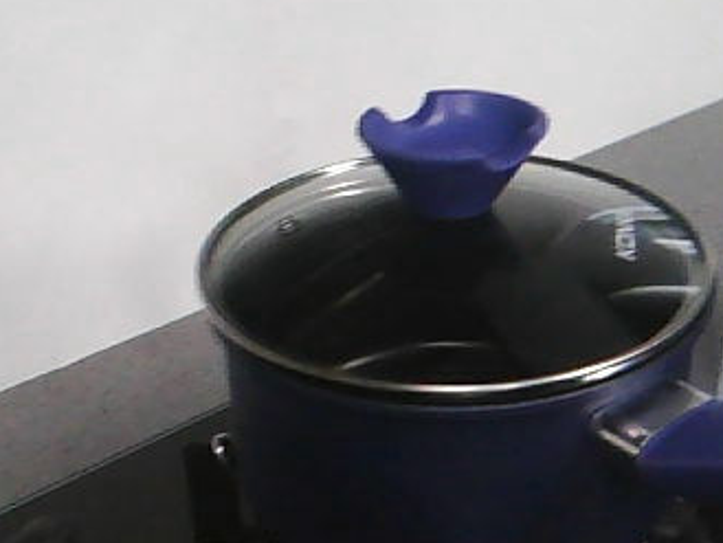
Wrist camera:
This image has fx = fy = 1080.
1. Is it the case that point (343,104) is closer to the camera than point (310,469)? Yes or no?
No.
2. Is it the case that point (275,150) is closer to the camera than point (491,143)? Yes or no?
No.
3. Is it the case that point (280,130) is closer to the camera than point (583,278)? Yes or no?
No.
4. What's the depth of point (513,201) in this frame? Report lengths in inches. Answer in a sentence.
The camera is 14.4 inches from point (513,201).
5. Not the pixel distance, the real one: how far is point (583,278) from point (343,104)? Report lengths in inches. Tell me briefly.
Around 13.7 inches.
